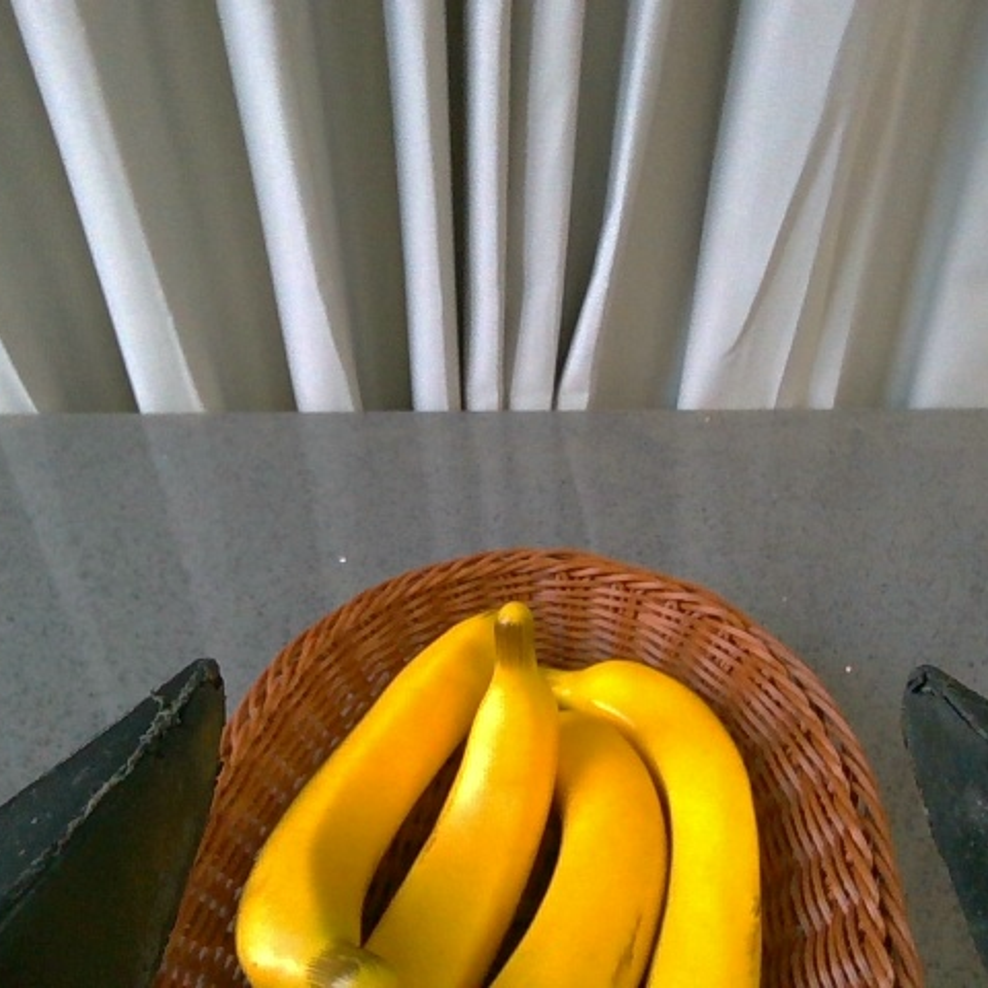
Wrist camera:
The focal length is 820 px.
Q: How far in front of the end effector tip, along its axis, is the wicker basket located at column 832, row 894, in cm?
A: Close to 9.0 cm.
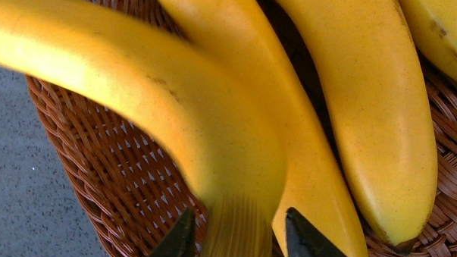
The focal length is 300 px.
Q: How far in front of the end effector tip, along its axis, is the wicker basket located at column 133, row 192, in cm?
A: Close to 5.1 cm.
